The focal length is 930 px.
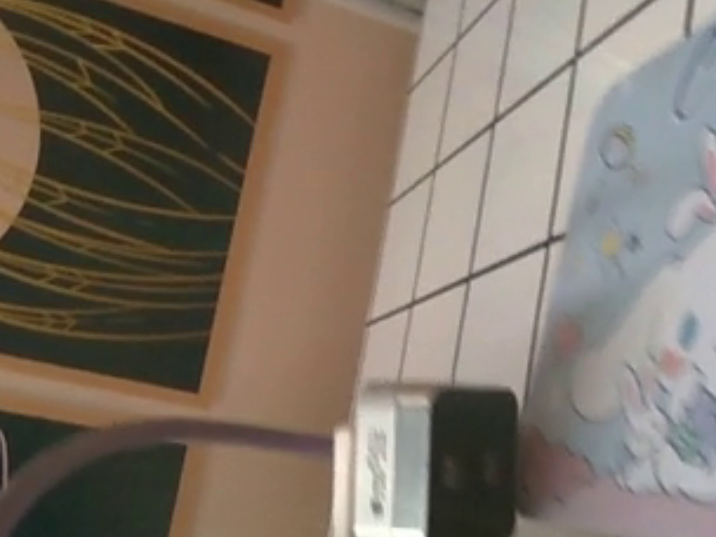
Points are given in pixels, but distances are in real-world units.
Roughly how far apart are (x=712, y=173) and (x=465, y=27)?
518 mm

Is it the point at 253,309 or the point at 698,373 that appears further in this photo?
the point at 253,309

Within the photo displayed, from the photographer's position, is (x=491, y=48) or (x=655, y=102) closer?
(x=655, y=102)

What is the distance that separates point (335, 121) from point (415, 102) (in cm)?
11.3

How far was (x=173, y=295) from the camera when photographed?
0.797 m

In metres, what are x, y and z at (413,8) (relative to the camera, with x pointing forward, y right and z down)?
(0.891, 0.053, -0.237)

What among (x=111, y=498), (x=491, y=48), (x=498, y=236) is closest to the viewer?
(x=498, y=236)

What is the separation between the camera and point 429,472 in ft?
0.692

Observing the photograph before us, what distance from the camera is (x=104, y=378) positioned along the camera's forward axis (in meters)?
0.769

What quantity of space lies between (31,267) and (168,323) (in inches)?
4.45

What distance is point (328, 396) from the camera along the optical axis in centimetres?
80.7

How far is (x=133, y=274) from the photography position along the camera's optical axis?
0.792 metres

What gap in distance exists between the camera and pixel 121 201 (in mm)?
802

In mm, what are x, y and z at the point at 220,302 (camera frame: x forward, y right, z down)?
(805, -115, 31)

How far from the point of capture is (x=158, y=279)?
0.797 m

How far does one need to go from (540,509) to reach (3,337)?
617mm

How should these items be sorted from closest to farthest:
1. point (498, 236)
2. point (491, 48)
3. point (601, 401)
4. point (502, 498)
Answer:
1. point (601, 401)
2. point (502, 498)
3. point (498, 236)
4. point (491, 48)

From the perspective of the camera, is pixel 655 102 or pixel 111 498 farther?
pixel 111 498

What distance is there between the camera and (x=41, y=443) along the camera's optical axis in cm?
74.5

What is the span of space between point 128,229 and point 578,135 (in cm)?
44.9

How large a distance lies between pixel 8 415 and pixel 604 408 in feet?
2.075

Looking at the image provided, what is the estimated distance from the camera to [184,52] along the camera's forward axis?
842 mm

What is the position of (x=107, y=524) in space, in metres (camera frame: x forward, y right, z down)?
(0.745, -0.200, 0.205)
